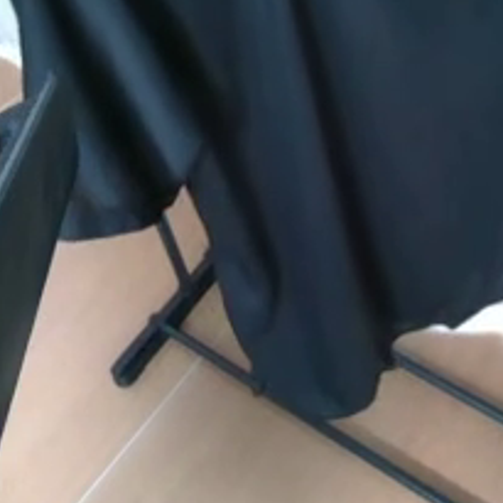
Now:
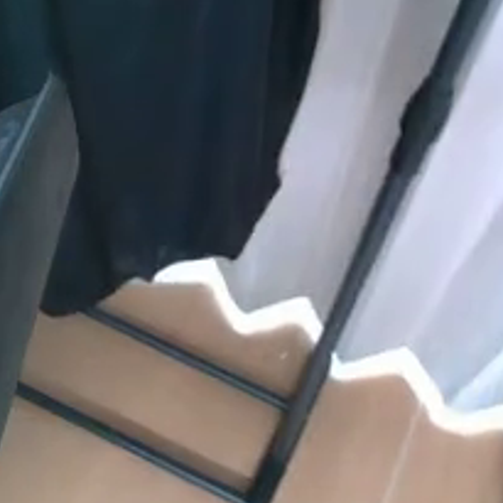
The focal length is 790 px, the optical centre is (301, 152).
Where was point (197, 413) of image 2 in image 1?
[498, 469]
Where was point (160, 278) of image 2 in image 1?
[463, 326]
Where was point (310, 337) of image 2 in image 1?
out of view
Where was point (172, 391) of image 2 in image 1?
[472, 443]
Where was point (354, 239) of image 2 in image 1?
out of view
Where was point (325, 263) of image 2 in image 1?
out of view
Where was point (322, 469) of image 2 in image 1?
out of view
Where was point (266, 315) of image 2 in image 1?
out of view
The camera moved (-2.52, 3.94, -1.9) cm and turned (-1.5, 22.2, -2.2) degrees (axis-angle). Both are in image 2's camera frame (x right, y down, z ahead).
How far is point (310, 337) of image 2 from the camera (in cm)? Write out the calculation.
Match in image 1: out of view, so can't triangulate
Depth ≈ 133.8 cm
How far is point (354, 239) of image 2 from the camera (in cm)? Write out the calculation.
Match in image 1: out of view, so can't triangulate
Depth ≈ 111.3 cm
